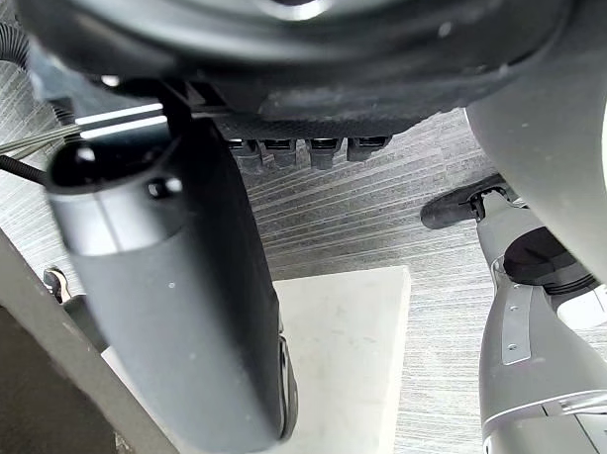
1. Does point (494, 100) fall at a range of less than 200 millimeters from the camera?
yes
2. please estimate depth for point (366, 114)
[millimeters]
63 millimeters
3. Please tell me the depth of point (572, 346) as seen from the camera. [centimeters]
24.9 centimeters
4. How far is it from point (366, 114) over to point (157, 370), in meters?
0.065 meters
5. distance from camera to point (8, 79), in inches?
35.1 inches
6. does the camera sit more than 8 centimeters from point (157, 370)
no
